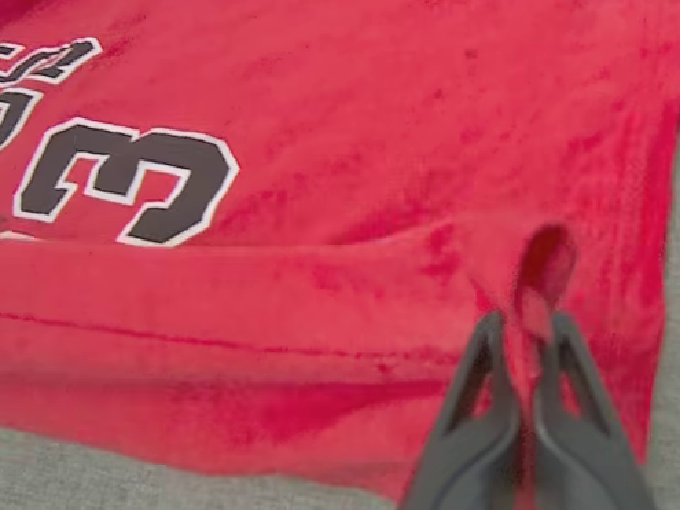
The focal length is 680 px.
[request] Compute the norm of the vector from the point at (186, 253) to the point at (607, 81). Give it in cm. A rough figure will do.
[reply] Roughly 13 centimeters.
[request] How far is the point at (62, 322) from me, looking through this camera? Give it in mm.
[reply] Roughly 174 millimeters.
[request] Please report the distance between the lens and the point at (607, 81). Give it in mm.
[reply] Roughly 201 millimeters.
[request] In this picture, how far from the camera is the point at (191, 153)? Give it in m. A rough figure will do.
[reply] Roughly 0.25 meters.
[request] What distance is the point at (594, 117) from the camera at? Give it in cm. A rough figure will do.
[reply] Roughly 20 centimeters.
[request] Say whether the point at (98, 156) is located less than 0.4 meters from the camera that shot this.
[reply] Yes.
